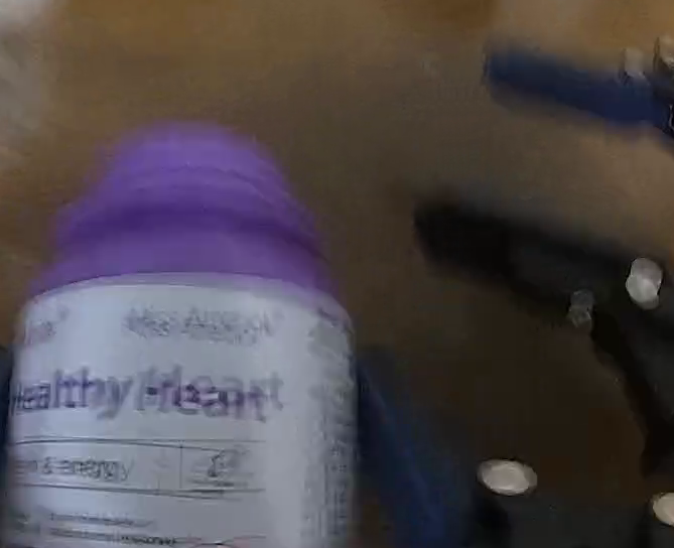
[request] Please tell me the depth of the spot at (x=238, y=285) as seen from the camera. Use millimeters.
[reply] 92 mm or so.
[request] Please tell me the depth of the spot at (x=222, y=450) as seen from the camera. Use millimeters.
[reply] 83 mm or so.
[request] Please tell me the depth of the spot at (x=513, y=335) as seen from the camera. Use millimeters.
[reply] 178 mm or so.
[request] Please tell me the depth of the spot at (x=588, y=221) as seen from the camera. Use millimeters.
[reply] 214 mm or so.
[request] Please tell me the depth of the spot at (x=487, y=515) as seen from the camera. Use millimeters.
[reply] 82 mm or so.
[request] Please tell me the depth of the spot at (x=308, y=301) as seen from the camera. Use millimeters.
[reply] 99 mm or so.
